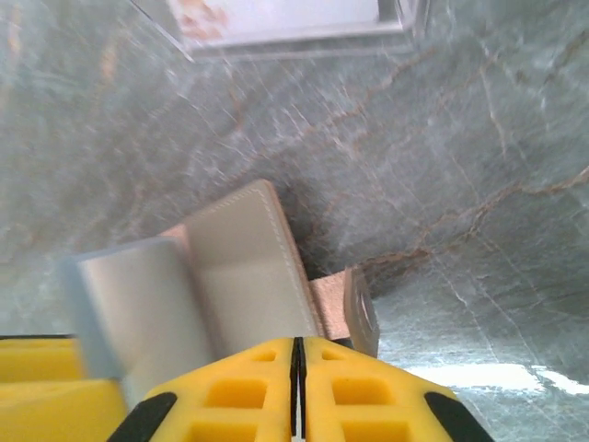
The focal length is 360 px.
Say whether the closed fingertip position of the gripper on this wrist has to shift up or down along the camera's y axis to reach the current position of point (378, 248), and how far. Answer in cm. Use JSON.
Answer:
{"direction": "up", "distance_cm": 2.4}

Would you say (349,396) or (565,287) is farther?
(565,287)

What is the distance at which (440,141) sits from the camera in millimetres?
115

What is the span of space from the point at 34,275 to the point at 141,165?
0.514 feet

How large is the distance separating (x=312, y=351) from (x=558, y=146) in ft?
0.28

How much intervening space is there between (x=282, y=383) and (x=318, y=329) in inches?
2.63

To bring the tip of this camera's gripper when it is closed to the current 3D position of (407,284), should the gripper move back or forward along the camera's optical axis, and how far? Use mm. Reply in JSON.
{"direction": "forward", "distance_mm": 31}

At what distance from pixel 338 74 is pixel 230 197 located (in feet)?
0.21

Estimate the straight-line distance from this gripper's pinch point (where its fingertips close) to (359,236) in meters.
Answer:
0.05

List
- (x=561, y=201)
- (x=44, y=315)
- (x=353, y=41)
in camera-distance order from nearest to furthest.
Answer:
(x=561, y=201) < (x=353, y=41) < (x=44, y=315)

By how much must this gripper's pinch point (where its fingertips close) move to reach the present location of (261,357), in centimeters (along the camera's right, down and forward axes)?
(-0.8, -0.4, -1.4)

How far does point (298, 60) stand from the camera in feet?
0.45

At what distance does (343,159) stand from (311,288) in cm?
5.0

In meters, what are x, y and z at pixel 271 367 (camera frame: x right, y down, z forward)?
(-0.006, 0.031, 0.073)

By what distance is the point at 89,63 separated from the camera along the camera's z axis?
0.21 meters

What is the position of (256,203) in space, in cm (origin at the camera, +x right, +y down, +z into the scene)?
(-1.7, -0.6, 14.2)

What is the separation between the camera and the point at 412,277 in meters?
0.12

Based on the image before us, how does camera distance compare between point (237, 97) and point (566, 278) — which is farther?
point (237, 97)

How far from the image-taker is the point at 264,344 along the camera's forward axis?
84 mm

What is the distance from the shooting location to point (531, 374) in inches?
4.24

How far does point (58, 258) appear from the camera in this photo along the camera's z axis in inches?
9.78

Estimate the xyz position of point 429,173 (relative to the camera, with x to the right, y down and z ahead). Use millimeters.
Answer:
(43, -15, 117)

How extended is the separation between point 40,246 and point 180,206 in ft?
0.51

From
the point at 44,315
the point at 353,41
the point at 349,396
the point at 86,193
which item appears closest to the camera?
the point at 349,396

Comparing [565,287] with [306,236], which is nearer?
[565,287]

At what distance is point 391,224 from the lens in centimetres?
12.5

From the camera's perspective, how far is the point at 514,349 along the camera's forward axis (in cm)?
10.9
